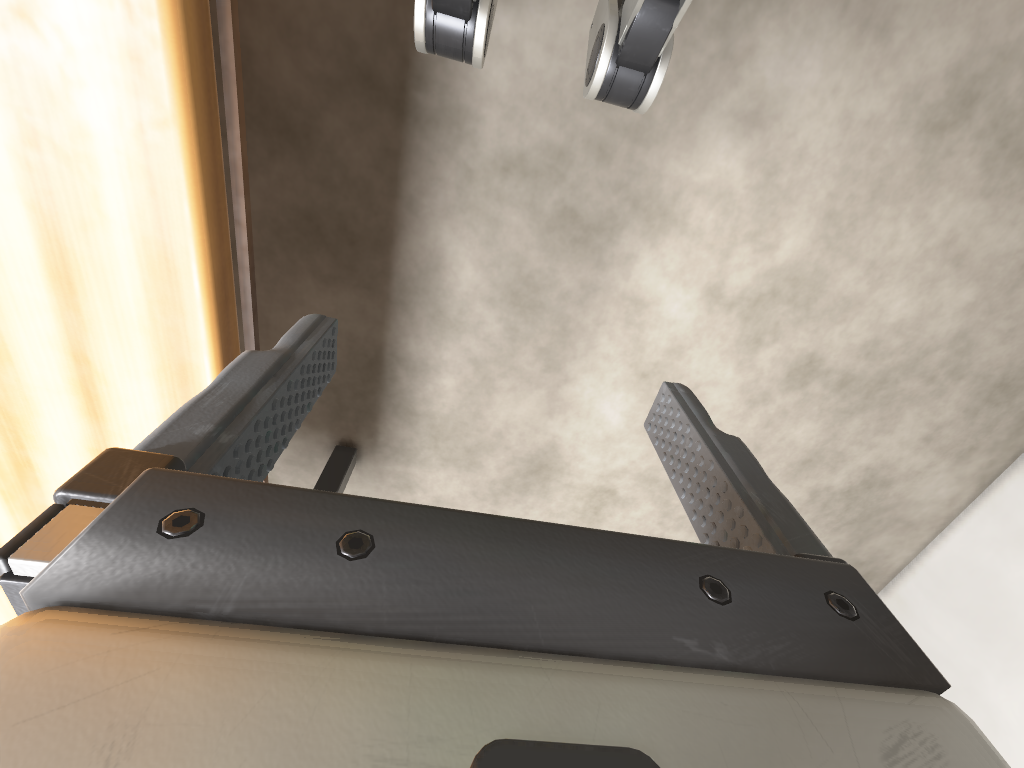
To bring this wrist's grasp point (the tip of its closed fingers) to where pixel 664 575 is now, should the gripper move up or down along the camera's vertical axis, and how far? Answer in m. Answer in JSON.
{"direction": "down", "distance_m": 0.030}

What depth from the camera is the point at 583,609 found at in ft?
0.183

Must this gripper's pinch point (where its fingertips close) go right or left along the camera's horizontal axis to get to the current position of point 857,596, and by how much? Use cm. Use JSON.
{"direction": "right", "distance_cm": 5.7}

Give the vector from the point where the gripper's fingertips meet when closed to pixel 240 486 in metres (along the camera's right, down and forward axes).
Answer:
(-0.034, 0.017, -0.093)

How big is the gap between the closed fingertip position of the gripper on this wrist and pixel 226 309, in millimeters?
369

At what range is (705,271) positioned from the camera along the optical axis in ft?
3.895

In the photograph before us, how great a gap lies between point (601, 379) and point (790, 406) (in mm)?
631

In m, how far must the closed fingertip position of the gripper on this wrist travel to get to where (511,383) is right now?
1.199

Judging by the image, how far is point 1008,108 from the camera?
3.313 feet

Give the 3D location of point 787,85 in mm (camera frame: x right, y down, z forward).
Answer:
(612, -663, 978)

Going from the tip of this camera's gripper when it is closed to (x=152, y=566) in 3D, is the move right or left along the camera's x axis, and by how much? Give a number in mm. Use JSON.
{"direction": "left", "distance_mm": 36}

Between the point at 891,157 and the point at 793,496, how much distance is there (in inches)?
44.04

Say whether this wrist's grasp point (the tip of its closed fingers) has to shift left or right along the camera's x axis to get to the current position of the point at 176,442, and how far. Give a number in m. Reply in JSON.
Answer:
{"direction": "left", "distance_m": 0.058}

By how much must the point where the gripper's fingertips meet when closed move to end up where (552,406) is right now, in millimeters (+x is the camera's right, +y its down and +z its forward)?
(132, 74, 1245)

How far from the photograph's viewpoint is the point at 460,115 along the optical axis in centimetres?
99.4

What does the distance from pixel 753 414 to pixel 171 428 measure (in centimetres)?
159.4

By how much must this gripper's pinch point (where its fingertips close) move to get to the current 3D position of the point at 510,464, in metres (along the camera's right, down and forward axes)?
(-0.002, 0.280, 1.362)

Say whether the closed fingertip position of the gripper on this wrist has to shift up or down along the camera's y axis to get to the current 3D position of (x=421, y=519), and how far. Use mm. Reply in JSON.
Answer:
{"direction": "down", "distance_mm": 22}

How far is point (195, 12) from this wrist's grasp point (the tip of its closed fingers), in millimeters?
357

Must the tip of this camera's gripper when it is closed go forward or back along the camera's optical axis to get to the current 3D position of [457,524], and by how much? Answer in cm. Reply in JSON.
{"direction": "back", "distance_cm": 9.0}
